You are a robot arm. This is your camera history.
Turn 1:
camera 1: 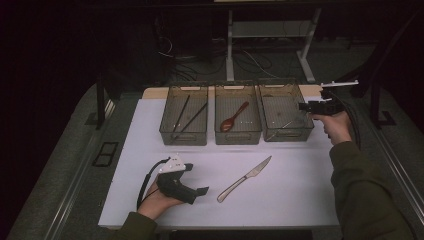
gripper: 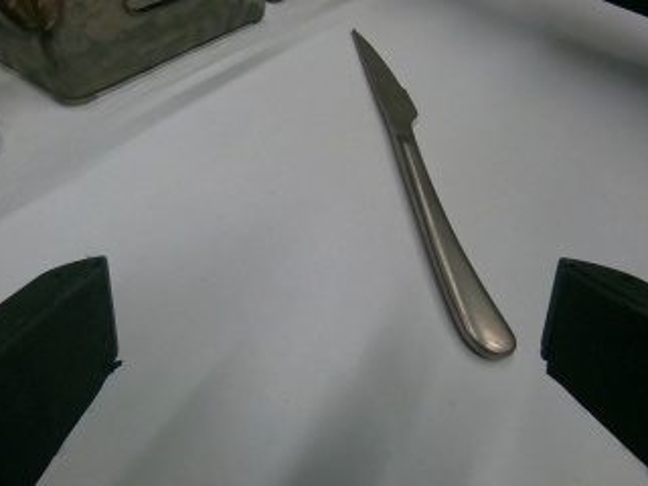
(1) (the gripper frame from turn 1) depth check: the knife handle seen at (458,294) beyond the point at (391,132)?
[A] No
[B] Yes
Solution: [A]
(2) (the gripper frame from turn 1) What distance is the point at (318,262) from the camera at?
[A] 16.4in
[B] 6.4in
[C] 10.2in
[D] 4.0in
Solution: [B]
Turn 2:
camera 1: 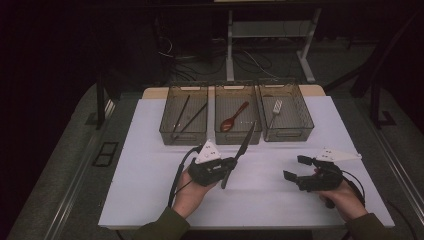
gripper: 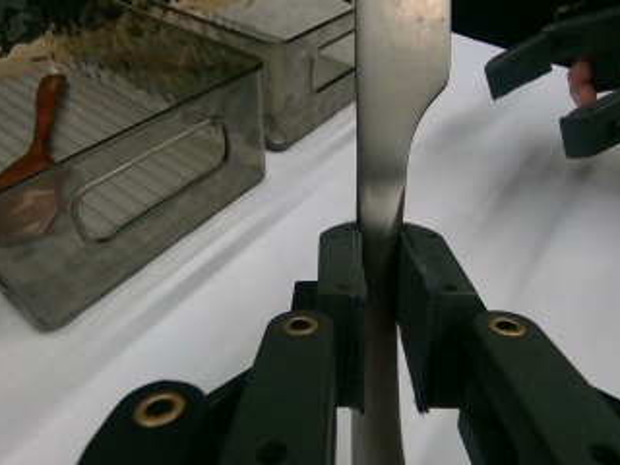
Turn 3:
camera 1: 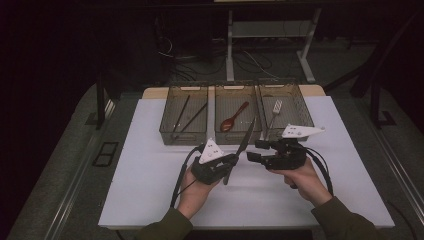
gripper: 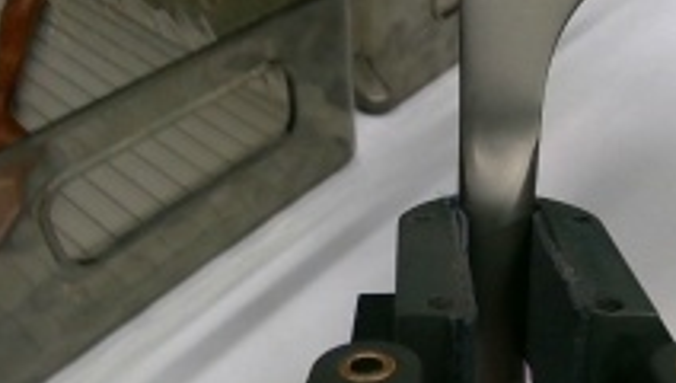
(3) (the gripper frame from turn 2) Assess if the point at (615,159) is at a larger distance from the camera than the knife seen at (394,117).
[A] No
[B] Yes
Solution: [B]
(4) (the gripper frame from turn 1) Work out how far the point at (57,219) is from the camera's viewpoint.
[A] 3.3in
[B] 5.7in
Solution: [B]
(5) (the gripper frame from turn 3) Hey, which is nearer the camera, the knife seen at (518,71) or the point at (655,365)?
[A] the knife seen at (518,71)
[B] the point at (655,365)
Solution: [B]
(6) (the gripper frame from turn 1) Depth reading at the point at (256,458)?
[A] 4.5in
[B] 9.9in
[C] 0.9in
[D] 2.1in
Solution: [A]
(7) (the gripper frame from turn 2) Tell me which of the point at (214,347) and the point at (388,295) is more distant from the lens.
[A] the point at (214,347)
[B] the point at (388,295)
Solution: [A]
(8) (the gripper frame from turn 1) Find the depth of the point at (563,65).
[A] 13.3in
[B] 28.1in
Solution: [A]
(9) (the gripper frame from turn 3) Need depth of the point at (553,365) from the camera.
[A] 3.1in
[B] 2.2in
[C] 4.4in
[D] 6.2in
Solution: [A]
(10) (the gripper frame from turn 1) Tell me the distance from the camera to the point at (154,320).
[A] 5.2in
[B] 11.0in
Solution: [A]
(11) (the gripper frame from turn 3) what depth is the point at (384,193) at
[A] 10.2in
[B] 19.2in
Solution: [A]
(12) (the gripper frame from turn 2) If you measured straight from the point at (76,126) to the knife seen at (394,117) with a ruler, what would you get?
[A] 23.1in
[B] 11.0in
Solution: [B]
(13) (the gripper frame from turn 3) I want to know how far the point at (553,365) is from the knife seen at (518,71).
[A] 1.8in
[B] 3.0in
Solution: [A]
